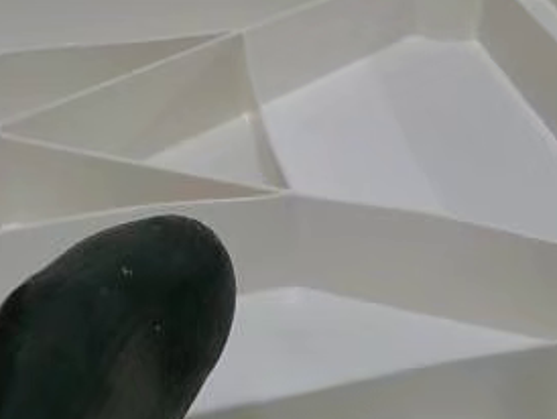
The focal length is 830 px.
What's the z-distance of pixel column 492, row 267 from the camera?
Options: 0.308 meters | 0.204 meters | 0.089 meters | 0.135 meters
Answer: 0.204 meters
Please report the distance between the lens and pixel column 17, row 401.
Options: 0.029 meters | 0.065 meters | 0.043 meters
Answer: 0.065 meters
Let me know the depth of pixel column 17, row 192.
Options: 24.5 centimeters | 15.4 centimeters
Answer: 24.5 centimeters
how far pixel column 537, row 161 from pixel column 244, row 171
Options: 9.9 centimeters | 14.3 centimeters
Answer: 9.9 centimeters
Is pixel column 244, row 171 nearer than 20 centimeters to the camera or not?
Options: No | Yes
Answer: No
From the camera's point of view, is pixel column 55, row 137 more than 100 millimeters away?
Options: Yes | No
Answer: Yes
